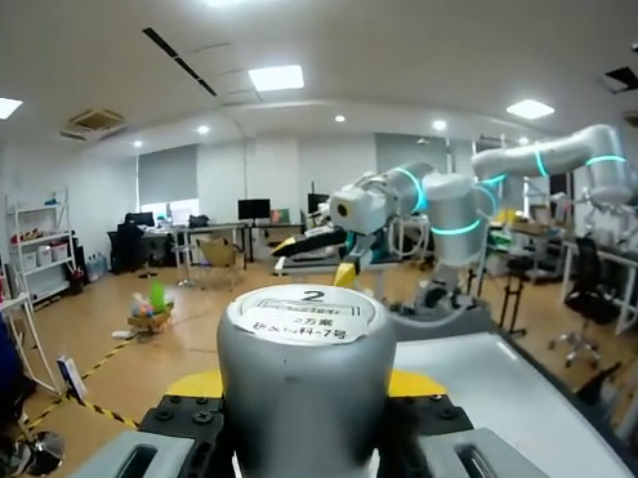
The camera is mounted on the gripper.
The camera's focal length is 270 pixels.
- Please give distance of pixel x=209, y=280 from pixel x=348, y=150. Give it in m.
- 3.41 m.
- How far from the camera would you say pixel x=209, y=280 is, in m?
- 3.93 m.
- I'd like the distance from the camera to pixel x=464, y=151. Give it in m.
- 4.66 m.
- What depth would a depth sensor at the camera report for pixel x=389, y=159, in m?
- 4.93 m.
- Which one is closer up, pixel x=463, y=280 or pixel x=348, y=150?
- Pixel x=463, y=280.
